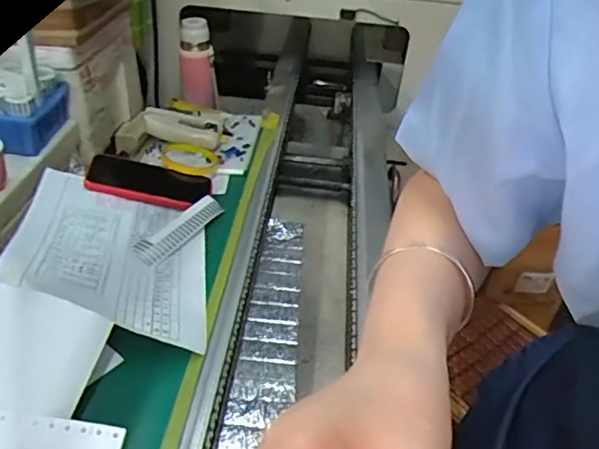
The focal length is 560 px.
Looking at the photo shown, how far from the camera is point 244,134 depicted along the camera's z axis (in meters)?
0.89

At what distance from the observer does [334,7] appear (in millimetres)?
1068

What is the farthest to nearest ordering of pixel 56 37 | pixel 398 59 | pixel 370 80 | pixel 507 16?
pixel 398 59, pixel 370 80, pixel 56 37, pixel 507 16

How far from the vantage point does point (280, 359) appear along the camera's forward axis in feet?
2.22

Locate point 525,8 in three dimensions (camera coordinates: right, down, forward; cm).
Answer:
(9.1, -8.7, 22.9)

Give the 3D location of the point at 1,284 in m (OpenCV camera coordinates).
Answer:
(-0.266, 0.053, 0.485)

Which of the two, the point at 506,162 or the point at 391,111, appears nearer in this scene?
the point at 506,162

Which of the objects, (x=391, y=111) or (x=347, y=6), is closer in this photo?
(x=347, y=6)

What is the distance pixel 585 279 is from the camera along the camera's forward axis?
0.917 ft

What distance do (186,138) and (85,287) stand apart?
351mm

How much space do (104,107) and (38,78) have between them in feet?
0.50

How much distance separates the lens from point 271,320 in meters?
0.73

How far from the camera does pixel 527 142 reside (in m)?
0.25

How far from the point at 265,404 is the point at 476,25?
47.1 cm

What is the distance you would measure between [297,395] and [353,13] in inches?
29.88

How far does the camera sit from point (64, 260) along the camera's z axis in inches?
22.39

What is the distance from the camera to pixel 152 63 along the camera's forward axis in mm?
1129

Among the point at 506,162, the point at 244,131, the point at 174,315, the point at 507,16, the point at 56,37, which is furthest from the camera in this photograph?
the point at 244,131

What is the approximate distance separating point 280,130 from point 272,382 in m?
0.46

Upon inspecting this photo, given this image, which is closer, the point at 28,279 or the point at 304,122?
the point at 28,279

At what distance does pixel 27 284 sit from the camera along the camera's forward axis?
486 mm

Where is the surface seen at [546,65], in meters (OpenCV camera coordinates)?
(0.097, -0.063, 0.224)

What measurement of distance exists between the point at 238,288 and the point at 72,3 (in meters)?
0.41
